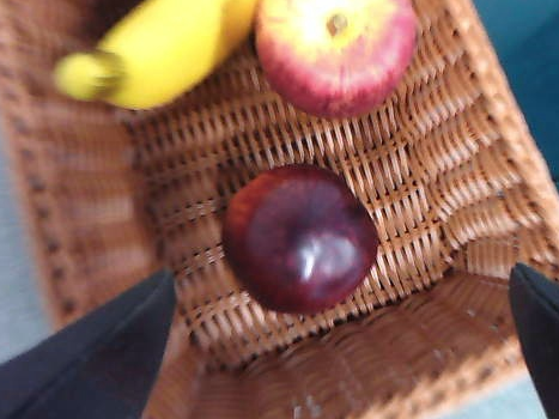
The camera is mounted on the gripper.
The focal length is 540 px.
Should a centred tool travel towards or away from the right side of the frame to grab the wicker basket seen at <479, 139>?
(A) towards
(B) away from
A
If you read the image row by row starting at the bottom edge, which of the plum or the red apple comes up first?
(A) the plum
(B) the red apple
A
